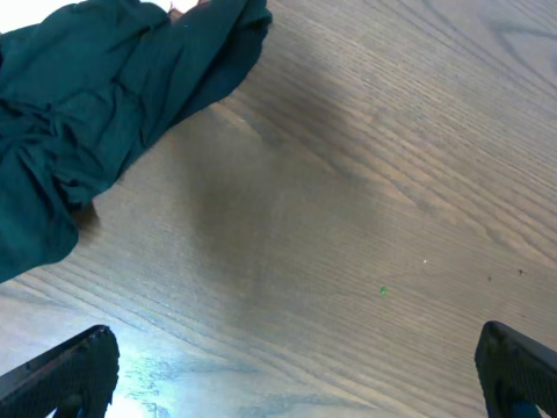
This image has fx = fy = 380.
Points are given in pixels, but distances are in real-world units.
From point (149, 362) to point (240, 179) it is 0.160 metres.
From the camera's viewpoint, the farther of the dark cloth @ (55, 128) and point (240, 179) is point (240, 179).
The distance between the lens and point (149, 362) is 0.283 metres.
